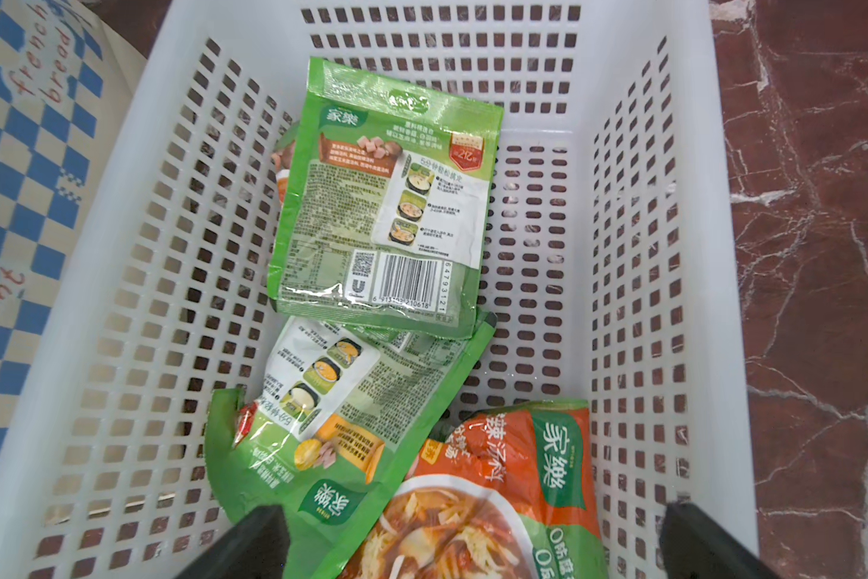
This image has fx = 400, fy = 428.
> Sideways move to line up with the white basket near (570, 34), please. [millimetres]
Approximately 55mm right.
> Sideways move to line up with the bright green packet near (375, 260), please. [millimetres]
Approximately 60mm left.
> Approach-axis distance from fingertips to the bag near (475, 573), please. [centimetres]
4.1cm.
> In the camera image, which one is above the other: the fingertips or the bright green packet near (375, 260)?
The bright green packet near (375, 260) appears above the fingertips in the camera image.
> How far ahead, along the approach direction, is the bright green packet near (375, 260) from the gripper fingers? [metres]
About 0.165m along the axis.
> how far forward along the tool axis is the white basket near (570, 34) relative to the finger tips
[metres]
Looks like 0.207m.
